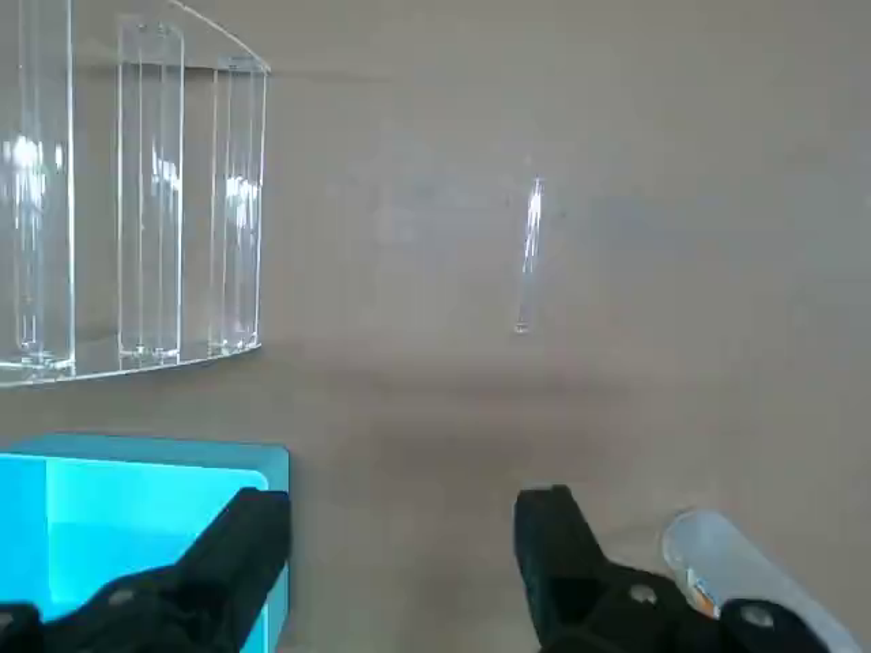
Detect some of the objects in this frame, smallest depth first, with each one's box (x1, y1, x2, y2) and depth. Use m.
1. translucent plastic bottle: [661, 510, 861, 653]; 0.542 m
2. clear glass tube: [208, 57, 267, 354]; 0.584 m
3. clear glass tube: [117, 16, 185, 359]; 0.585 m
4. clear acrylic rack: [0, 0, 269, 386]; 0.590 m
5. clear glass tube: [514, 178, 543, 335]; 0.598 m
6. clear glass tube: [0, 0, 75, 370]; 0.617 m
7. blue plastic box: [0, 434, 290, 653]; 0.642 m

